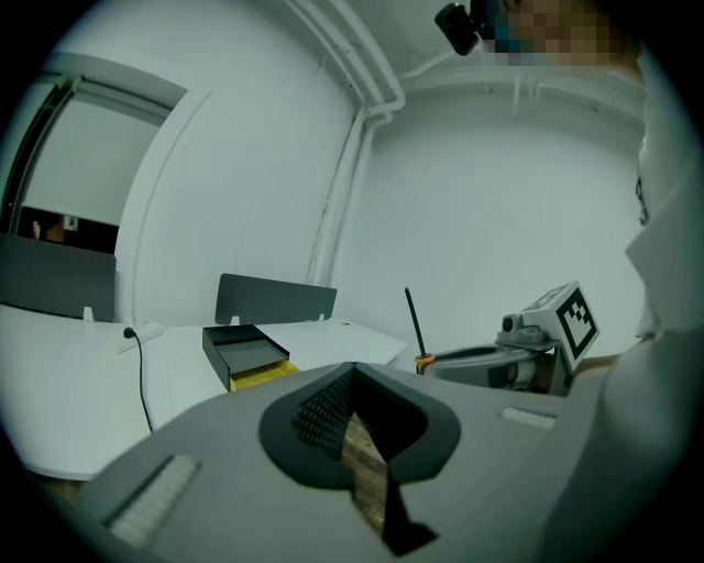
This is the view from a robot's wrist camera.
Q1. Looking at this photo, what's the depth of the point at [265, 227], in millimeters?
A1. 846mm

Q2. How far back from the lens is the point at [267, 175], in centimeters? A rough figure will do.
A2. 78cm

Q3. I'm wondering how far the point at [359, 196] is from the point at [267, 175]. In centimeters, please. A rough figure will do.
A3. 81cm

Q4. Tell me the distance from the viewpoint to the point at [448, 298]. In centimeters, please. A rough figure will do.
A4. 102cm

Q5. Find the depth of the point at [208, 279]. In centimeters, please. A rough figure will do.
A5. 64cm

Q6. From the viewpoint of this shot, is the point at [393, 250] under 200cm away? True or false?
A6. true

